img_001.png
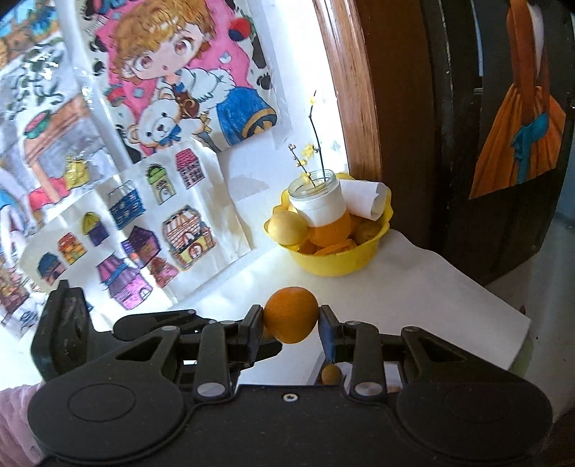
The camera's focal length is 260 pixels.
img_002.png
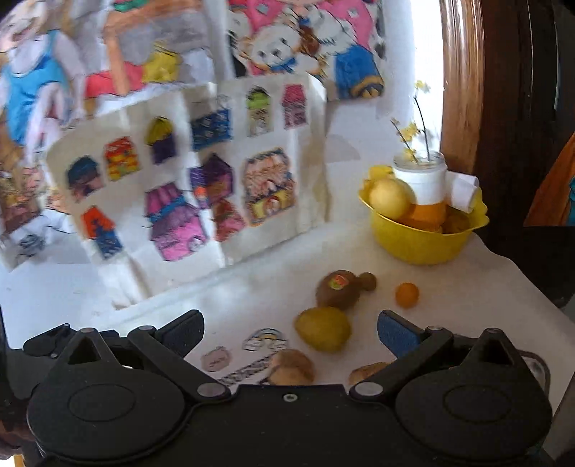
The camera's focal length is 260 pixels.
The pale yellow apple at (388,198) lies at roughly 32.8 cm from the camera.
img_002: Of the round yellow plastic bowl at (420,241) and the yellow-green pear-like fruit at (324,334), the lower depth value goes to the yellow-green pear-like fruit.
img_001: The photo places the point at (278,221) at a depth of 40.9 cm.
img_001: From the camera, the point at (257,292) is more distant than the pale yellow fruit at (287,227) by 6.3 cm.
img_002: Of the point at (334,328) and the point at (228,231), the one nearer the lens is the point at (334,328).
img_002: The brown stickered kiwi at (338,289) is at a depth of 32.9 cm.
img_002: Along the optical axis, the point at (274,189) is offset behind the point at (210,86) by 11.9 cm.
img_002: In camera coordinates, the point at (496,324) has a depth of 28.3 cm.
